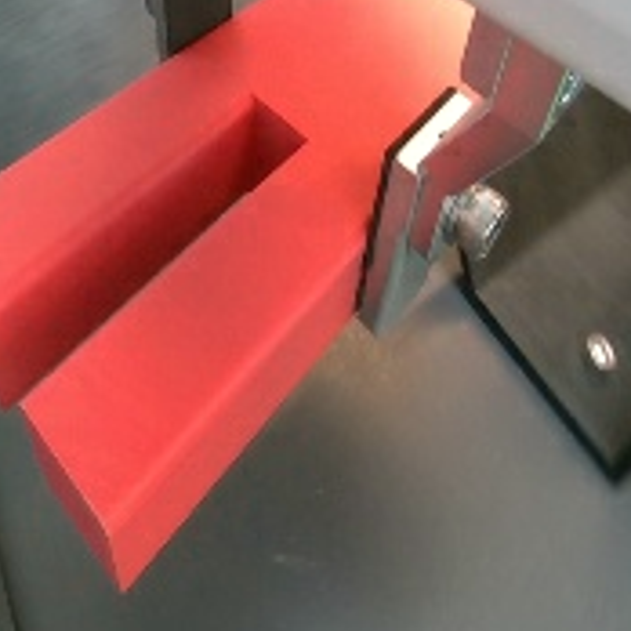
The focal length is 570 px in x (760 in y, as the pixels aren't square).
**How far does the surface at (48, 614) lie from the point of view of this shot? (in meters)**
Estimated at 0.189 m.

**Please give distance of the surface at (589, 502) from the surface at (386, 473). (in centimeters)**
I get 7.6 cm.

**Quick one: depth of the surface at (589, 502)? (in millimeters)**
That's 226 mm.

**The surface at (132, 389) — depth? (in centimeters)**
Maybe 10.1 cm.

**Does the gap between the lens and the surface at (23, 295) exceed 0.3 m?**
no

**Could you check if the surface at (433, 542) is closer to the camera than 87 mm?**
no

